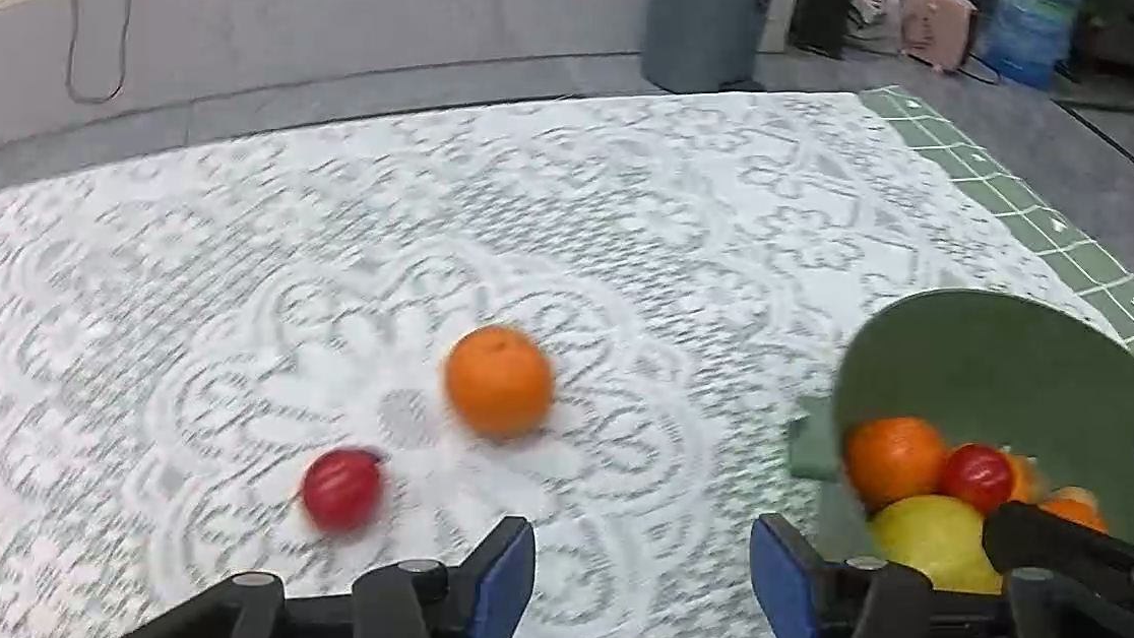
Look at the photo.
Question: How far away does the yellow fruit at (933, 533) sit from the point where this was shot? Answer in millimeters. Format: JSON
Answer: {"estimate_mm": 235}

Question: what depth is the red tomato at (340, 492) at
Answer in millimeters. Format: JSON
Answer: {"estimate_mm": 259}

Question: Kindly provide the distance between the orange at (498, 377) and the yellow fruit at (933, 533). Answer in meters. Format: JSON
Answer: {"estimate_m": 0.174}

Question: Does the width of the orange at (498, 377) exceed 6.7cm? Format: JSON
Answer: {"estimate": false}

